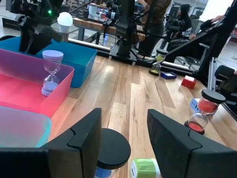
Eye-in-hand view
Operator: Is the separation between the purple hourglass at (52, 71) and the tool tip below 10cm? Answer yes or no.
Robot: No.
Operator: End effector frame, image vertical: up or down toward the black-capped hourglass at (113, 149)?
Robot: Down.
